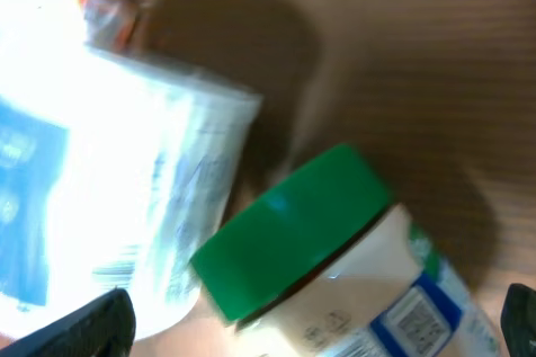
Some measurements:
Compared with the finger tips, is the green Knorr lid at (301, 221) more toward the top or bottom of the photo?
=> top
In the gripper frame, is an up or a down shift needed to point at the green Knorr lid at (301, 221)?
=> up
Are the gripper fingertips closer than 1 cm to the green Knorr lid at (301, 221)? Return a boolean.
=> false
